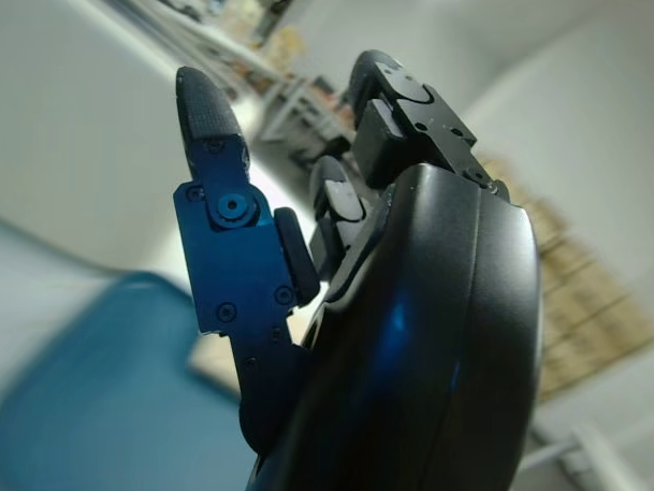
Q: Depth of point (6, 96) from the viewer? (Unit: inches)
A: 7.0in.
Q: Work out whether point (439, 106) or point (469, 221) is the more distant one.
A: Point (439, 106).
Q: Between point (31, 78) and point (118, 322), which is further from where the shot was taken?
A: Point (118, 322).
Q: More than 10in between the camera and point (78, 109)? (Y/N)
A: N.
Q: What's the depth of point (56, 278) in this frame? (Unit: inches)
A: 7.9in.
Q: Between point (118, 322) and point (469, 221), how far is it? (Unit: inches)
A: 9.2in.
